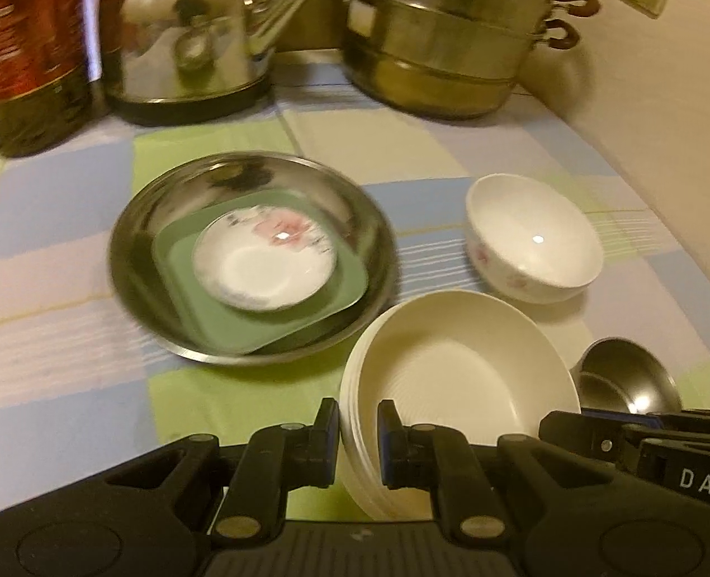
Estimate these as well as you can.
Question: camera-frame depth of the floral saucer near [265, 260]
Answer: The camera is 0.317 meters from the floral saucer near [265, 260].

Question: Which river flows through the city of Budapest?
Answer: The Danube flows through Budapest.

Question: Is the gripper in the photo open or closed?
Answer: It is slightly open.

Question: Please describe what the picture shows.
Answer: The picture shows a black gripper at a cream bowl on a table with a checked cloth, surrounded by other bowls, a metal dish holding a green plate and a small floral dish, and metal cookware in the background.

